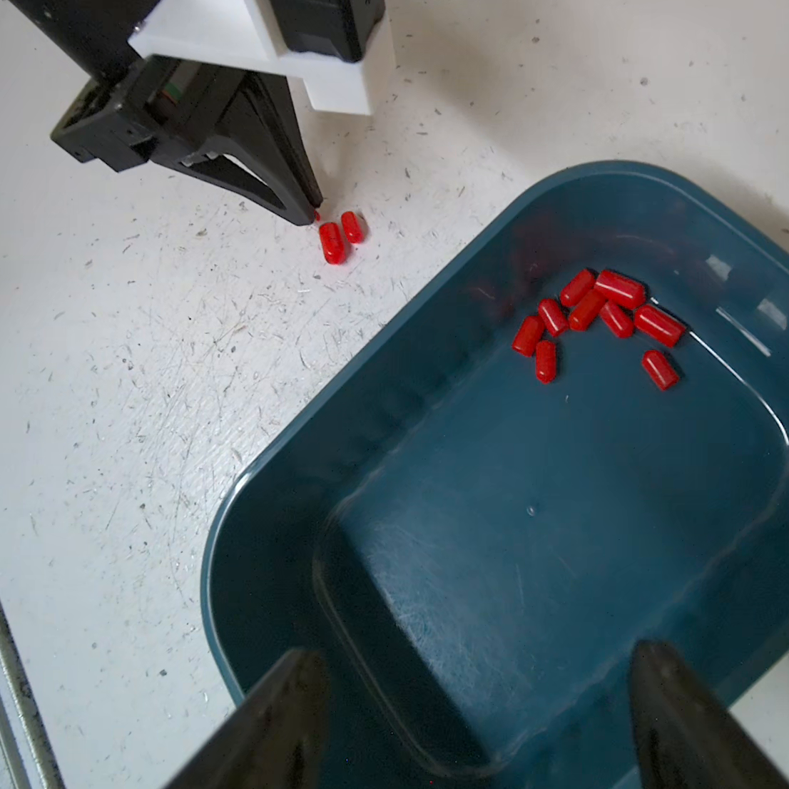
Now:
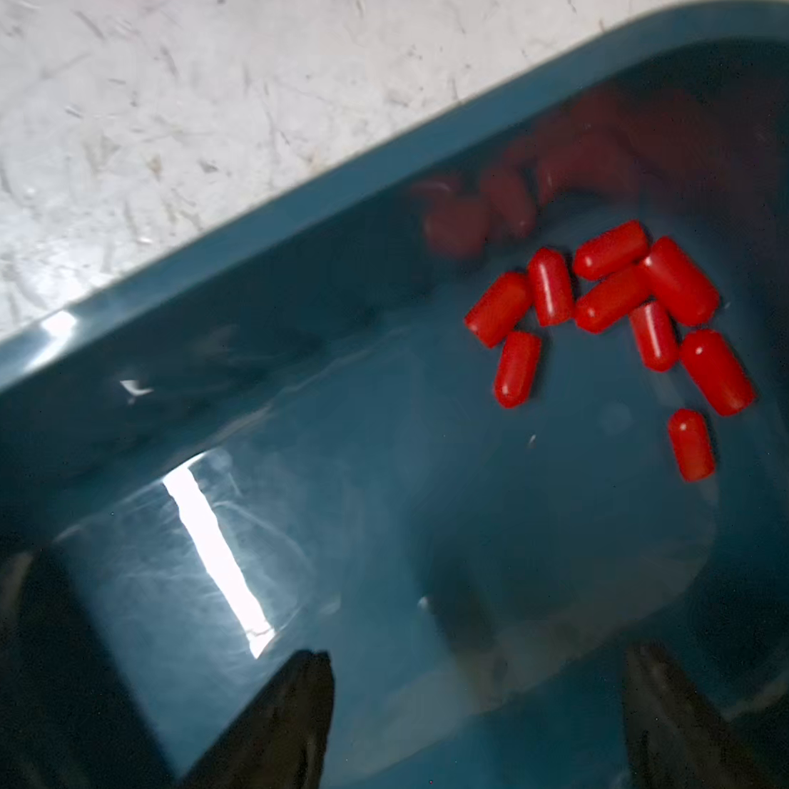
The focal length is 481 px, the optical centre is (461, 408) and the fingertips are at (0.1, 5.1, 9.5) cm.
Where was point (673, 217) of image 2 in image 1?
[605, 258]
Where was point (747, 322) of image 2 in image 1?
[667, 292]
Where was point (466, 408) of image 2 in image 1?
[527, 390]
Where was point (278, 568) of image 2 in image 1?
[448, 509]
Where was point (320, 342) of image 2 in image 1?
[444, 377]
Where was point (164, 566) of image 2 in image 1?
[391, 521]
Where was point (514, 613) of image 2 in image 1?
[591, 502]
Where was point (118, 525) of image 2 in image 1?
[364, 501]
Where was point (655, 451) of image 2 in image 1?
[642, 379]
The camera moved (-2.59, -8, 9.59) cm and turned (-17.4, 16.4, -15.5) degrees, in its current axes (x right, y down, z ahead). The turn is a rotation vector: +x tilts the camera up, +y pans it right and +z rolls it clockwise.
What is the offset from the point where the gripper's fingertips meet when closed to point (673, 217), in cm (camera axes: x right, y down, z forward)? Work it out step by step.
Same point in image 1: (605, 258)
Lens distortion: small
With the camera's turn undone = (605, 258) rotated by (17.4, -16.4, 15.5) degrees = (532, 123)
Parallax in x = 532 − 673 = -141 px
Pixels from centre = 532 − 461 = 71 px
Depth = (focal length × move right − pixels from centre × move ahead) ÷ parallax = (481 × (-2.59) − 71 × 9.59) ÷ (-141) = (-1245.79 − 680.89) ÷ (-141) = -1926.68 ÷ (-141) = 13.7 cm
Right of the camera ≈ 6.0 cm
Down from the camera ≈ -5.1 cm
Offset = (right, down, depth) − fingertips = (6.0, -5.1, 13.7) − (0.1, 5.1, 9.5) = (5.9, -10.2, 4.2) cm
Is that point where the fingertips would close? no
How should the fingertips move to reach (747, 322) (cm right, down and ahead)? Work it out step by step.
Same point in image 1: (667, 292)
Lens distortion: small
With the camera's turn undone = (667, 292) rotated by (17.4, -16.4, 15.5) degrees = (575, 185)
Parallax in x = 575 − 747 = -172 px
Pixels from centre = 575 − 461 = 114 px
Depth = (focal length × move right − pixels from centre × move ahead) ÷ parallax = (481 × (-2.59) − 114 × 9.59) ÷ (-172) = (-1245.79 − 1093.26) ÷ (-172) = -2339.05 ÷ (-172) = 13.6 cm
Right of the camera = (x − centre x) × depth ÷ focal length = (747 − 461) × 13.6 ÷ 481 = 8.1 cm
Down from the camera = (y − centre y) × depth ÷ focal length = (322 − 408) × 13.6 ÷ 481 = -2.4 cm
Offset = (right, down, depth) − fingertips = (8.1, -2.4, 13.6) − (0.1, 5.1, 9.5) = (8.0, -7.5, 4.1) cm
Is that point where the fingertips would close? no
